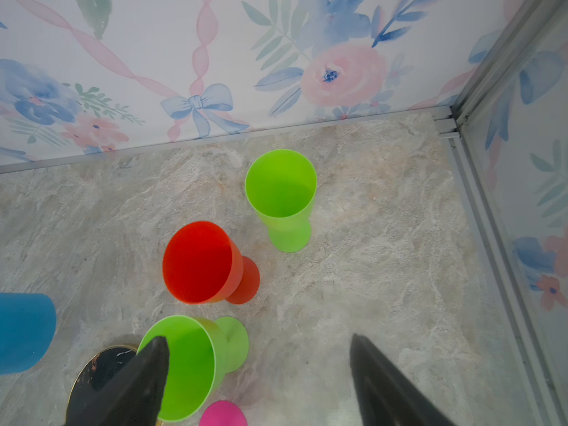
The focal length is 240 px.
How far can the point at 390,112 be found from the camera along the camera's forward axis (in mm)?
504

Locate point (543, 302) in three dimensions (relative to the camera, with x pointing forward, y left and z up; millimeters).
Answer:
(383, -371, -120)

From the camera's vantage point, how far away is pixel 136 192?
0.487 metres

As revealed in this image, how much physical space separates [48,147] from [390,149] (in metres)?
0.769

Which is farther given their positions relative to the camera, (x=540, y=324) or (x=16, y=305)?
(x=540, y=324)

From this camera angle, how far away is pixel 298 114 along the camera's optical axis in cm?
49.2

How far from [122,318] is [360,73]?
0.576m

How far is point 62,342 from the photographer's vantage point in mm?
392

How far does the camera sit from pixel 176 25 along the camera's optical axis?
0.331 meters

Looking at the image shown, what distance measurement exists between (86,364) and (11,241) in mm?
351

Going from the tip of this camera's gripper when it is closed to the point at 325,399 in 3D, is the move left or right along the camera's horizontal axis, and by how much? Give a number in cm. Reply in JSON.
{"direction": "right", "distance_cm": 6.5}

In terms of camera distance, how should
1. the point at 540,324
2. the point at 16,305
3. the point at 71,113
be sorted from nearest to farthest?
the point at 16,305
the point at 540,324
the point at 71,113

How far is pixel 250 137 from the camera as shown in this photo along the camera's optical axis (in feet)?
1.673

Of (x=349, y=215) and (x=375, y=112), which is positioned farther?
(x=375, y=112)

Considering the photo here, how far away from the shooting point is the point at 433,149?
1.514ft

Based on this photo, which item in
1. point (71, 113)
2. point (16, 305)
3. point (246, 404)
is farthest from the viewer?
point (71, 113)

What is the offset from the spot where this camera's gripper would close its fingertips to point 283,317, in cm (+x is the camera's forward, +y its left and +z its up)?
(28.7, -0.5, -10.4)

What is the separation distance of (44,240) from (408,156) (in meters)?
0.760

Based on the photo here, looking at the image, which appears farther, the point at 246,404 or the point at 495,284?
the point at 495,284

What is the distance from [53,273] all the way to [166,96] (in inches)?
15.81

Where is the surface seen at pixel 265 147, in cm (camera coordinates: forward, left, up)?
(49.7, 4.3, 12.8)

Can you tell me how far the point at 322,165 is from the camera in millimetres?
471

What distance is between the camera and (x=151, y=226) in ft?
1.495

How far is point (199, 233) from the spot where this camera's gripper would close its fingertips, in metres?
0.207

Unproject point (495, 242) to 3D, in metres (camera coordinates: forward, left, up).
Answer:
(0.418, -0.336, -0.044)

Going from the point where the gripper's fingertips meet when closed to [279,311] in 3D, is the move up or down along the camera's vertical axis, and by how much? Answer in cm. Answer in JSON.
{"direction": "down", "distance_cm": 9.8}

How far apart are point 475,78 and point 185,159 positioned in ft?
1.798
